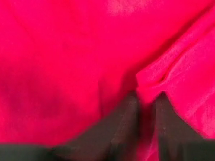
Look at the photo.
What's the camera depth reading for pixel (48, 45)? -> The camera is 133 mm from pixel (48, 45).
How far is pixel (212, 14) from pixel (144, 79)? -> Somewhere around 55 mm.
From this vantage point, how far off is pixel (149, 91)? -> Roughly 143 mm.
Depth reading at pixel (51, 122)? -> Depth: 142 mm.
Is pixel (212, 14) in excess of 400 mm from the lens? -> No
What's the camera's distance to pixel (73, 33)? -> That's 135 mm.
Depth of pixel (89, 46) from the viewer? -> I'd say 139 mm.
